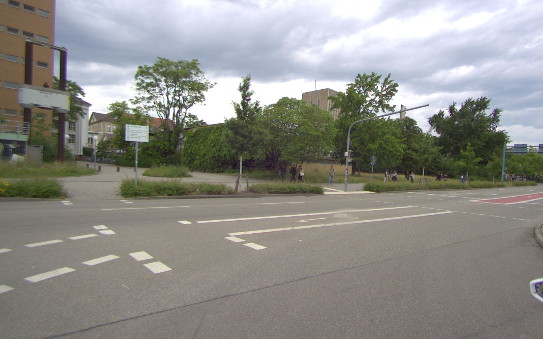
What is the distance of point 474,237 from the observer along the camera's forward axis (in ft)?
23.2

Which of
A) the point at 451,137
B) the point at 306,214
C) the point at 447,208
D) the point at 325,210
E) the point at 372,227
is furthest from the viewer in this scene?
the point at 451,137

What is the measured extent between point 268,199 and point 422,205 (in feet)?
26.4

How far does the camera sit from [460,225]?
887 centimetres

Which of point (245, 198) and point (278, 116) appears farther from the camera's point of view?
point (278, 116)

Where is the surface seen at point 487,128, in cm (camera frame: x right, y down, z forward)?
(4951, -959, 6444)

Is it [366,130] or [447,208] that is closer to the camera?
[447,208]

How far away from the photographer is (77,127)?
256 ft

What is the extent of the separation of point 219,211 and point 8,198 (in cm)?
827

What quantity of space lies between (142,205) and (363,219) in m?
8.38

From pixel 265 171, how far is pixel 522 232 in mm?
25728

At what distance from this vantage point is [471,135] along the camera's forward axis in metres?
60.9

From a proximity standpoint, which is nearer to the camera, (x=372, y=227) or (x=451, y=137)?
(x=372, y=227)

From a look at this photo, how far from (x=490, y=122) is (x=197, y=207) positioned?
74.9 m

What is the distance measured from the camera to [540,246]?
6.06m

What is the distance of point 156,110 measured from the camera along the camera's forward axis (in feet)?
149

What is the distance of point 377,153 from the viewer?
35242 mm

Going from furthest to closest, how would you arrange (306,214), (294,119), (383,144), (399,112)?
(383,144) > (294,119) > (399,112) > (306,214)

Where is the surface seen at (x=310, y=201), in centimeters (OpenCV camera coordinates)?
(186, 149, 1418)

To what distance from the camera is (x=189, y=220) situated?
26.5 ft

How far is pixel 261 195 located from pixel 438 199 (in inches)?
442

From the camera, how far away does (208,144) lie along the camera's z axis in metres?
34.5

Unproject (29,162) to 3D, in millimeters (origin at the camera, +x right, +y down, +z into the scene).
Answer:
(-17593, -604, 20052)
